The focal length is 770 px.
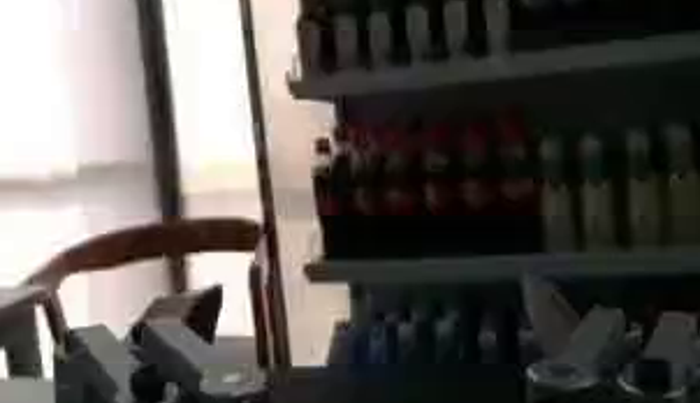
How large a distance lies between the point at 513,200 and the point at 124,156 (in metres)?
1.390

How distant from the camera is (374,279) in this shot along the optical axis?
1.469 meters

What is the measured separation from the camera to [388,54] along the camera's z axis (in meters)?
1.440

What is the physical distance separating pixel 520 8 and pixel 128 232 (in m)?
1.172

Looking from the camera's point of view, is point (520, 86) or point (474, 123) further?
point (520, 86)

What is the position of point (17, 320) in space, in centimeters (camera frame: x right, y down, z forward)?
(-53.1, 18.8, 124.7)

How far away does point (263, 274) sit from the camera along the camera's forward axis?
1611 millimetres

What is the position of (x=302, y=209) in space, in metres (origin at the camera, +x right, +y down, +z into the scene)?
(-0.099, 0.014, 1.617)

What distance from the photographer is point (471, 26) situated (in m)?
1.389

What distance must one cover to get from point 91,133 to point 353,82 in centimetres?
123.3

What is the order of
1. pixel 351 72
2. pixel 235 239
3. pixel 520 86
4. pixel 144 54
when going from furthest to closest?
1. pixel 144 54
2. pixel 235 239
3. pixel 520 86
4. pixel 351 72

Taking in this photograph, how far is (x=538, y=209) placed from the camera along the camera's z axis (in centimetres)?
138.2

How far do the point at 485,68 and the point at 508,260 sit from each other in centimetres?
34.7

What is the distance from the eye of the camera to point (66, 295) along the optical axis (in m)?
2.459

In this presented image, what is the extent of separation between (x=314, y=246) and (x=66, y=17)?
1.270 meters

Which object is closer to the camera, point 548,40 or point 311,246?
point 548,40

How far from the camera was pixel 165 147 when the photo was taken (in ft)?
7.422

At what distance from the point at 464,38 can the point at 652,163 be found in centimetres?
39.7

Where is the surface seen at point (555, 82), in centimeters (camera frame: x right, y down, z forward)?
(44.3, -25.9, 164.3)

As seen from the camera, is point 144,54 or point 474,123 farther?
point 144,54

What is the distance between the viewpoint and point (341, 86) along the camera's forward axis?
1.455m

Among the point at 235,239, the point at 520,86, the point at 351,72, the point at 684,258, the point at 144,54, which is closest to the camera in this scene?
the point at 684,258

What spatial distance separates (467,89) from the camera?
1667mm
